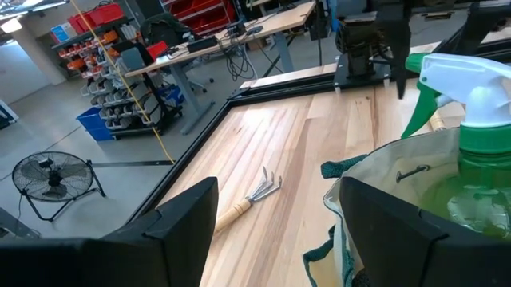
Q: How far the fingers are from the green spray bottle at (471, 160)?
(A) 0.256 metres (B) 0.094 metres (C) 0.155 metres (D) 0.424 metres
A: (C) 0.155 metres
